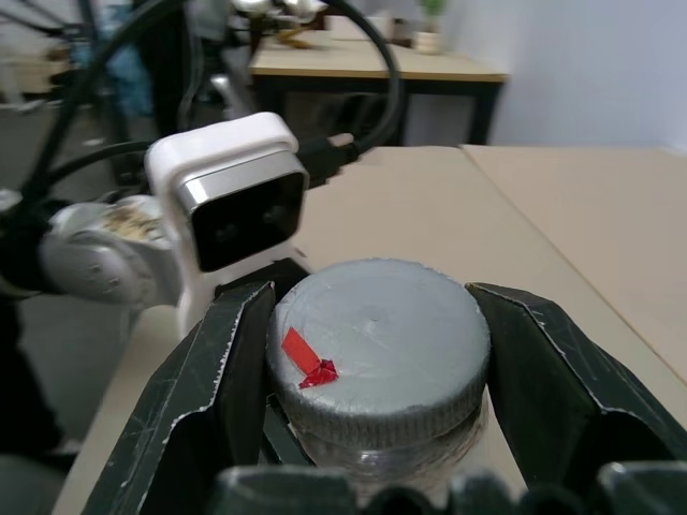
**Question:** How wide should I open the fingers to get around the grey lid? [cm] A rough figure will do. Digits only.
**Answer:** 4

